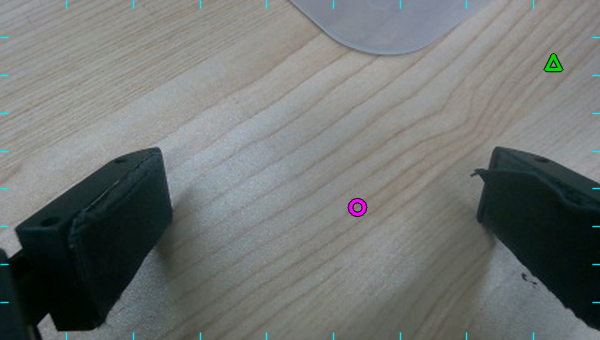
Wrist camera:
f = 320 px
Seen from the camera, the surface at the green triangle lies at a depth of 4.7 inches.
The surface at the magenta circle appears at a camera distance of 3.9 inches.
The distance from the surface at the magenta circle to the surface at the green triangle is 3.8 inches.
